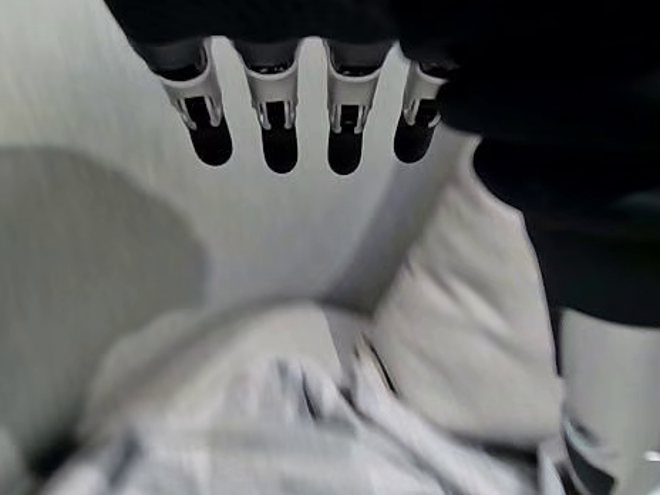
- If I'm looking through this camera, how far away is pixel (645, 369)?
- I'd estimate 61 mm.
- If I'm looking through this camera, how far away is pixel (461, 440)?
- I'd estimate 270 mm.
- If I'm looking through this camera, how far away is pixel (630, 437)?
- I'd estimate 73 mm.
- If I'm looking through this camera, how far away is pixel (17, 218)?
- I'd estimate 139 mm.
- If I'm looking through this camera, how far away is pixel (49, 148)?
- I'd estimate 140 mm.
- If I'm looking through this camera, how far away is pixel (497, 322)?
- I'd estimate 260 mm.
